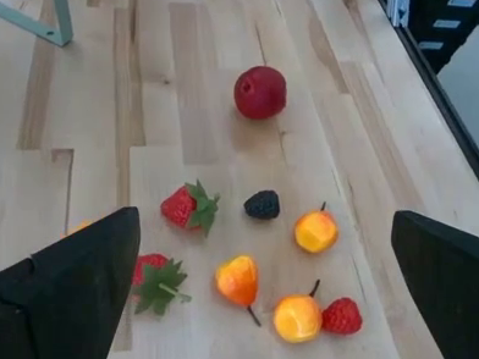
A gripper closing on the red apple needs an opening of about 44 mm.
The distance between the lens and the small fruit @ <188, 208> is 276 mm.
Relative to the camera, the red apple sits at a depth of 334 mm.
